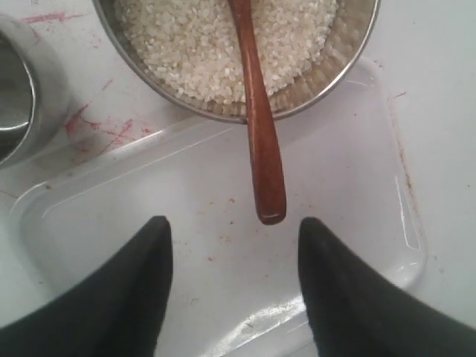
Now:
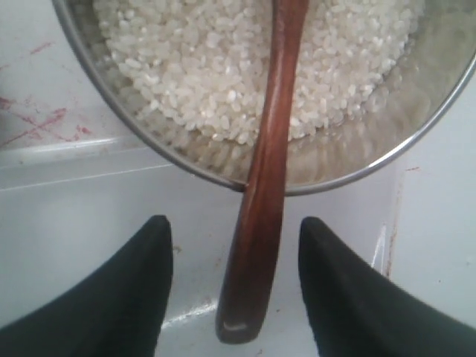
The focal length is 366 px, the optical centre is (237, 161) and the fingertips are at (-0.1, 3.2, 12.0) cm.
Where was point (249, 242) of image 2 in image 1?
[258, 150]
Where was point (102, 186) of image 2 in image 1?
[167, 164]
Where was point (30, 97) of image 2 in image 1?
[109, 117]
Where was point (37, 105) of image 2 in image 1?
[114, 122]
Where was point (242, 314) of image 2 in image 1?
[270, 206]
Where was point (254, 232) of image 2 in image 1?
[259, 143]
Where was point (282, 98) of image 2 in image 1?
[251, 58]
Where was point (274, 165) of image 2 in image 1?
[258, 100]
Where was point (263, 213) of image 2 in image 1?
[261, 131]
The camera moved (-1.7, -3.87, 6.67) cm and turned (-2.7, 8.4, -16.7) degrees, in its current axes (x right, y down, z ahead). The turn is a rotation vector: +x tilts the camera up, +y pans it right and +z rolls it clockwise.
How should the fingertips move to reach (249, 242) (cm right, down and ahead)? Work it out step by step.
In image 1: (258, 150)
Lens distortion: small
With the camera's turn undone = (258, 150) rotated by (2.7, -8.4, 16.7) degrees = (210, 132)
Disparity in y = 132 - 242 = -110 px
Pixels from centre = 132 - 161 = -29 px
Depth = (focal length · move down - pixels from centre · move ahead) / disparity = (366 · (-3.87) - (-29) · 6.67) / (-110) = (-1416.42 - (-193.43)) / (-110) = -1222.99 / (-110) = 11.1 cm
Right of the camera = (x - centre x) · depth / focal length = (249 - 237) · 11.1 / 366 = 0.4 cm
Down from the camera = (y - centre y) · depth / focal length = (242 - 161) · 11.1 / 366 = 2.5 cm
From the fingertips = (right, down, depth) - fingertips = (0.4, 2.5, 11.1) - (-0.1, 3.2, 12.0) = (0.5, -0.7, -0.9) cm
Is that point where the fingertips would close? yes
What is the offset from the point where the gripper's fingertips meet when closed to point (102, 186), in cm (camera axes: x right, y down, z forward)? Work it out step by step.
In image 1: (167, 164)
Lens distortion: small
With the camera's turn undone = (167, 164) rotated by (2.7, -8.4, 16.7) degrees = (115, 118)
Disparity in y = 118 - 186 = -68 px
Pixels from centre = 118 - 161 = -43 px
Depth = (focal length · move down - pixels from centre · move ahead) / disparity = (366 · (-3.87) - (-43) · 6.67) / (-68) = (-1416.42 - (-286.81)) / (-68) = -1129.61 / (-68) = 16.6 cm
Right of the camera = (x - centre x) · depth / focal length = (102 - 237) · 16.6 / 366 = -6.1 cm
Down from the camera = (y - centre y) · depth / focal length = (186 - 161) · 16.6 / 366 = 1.1 cm
From the fingertips = (right, down, depth) - fingertips = (-6.1, 1.1, 16.6) - (-0.1, 3.2, 12.0) = (-6.0, -2.1, 4.6) cm
Is that point where the fingertips would close? no
